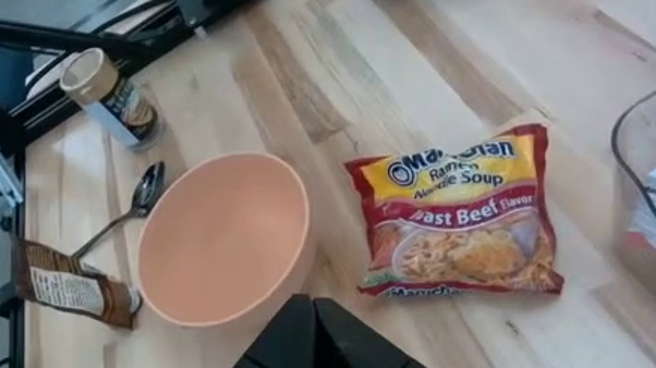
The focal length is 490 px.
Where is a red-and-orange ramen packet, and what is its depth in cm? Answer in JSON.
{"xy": [453, 207], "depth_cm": 31.8}
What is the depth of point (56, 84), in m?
0.72
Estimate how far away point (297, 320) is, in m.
0.09
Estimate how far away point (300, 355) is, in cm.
7.4
